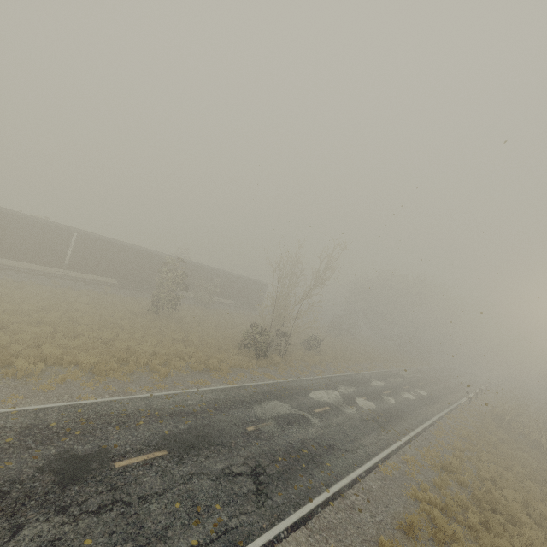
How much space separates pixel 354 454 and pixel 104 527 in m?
9.81

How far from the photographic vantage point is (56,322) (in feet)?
53.9

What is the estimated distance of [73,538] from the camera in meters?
5.64

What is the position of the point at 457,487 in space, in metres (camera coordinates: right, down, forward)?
(8.36, 9.72, 12.41)

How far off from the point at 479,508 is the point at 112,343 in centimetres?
1947

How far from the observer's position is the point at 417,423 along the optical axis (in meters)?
18.2

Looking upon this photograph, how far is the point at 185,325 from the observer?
23.9 metres

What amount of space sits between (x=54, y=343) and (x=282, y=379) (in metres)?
13.2

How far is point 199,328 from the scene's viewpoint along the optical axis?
24.8 m

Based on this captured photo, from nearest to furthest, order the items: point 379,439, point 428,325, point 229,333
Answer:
1. point 379,439
2. point 229,333
3. point 428,325

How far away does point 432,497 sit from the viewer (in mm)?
10703

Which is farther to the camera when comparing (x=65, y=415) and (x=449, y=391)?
(x=449, y=391)

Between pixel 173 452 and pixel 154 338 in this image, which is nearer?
pixel 173 452

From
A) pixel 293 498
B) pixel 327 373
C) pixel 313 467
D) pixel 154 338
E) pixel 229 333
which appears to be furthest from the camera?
pixel 229 333

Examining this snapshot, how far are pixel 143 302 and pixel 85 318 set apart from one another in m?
9.72

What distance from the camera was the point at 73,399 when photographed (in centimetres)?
1027

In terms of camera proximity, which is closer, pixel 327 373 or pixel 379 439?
pixel 379 439

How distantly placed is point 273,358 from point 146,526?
15.9 meters

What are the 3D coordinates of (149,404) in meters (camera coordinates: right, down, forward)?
(-5.01, 5.32, 11.09)

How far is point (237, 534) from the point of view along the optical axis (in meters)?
6.87

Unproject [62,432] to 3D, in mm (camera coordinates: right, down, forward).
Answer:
(-6391, 4810, 8297)

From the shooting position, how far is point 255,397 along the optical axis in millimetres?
14609

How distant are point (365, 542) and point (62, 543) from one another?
7.78 m
